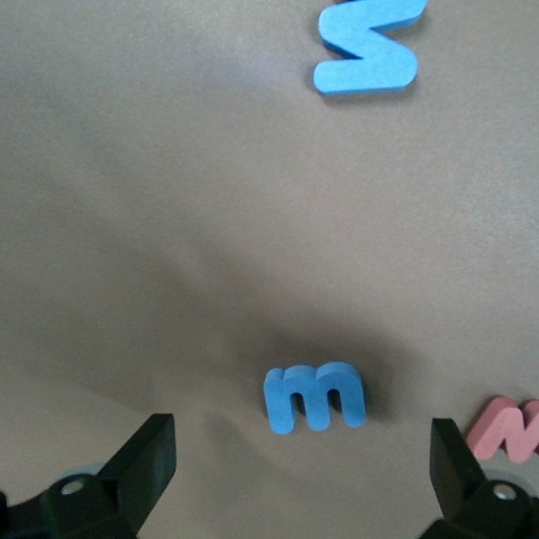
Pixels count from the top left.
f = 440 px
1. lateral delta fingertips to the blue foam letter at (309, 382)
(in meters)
Right by 0.002 meters.
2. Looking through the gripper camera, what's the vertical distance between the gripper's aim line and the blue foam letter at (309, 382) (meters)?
Up by 0.023 meters.
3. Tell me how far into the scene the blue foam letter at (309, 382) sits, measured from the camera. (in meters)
0.160 meters.
